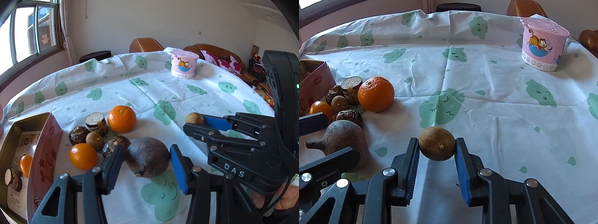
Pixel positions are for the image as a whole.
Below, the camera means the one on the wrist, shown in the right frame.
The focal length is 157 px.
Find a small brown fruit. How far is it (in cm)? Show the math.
Pixel: (437, 143)
Edge pixels: (418, 143), (455, 143)
Span in pixels = 455 − 418 = 37 px
Physical span ≈ 2.6 cm
Distance from the camera = focal length × physical span / span in pixels = 157 × 2.6 / 37 = 11.0 cm
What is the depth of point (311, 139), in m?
0.154
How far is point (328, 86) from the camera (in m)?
0.228
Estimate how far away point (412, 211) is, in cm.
10.1
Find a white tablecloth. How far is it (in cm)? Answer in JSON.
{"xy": [497, 110], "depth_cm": 17.7}
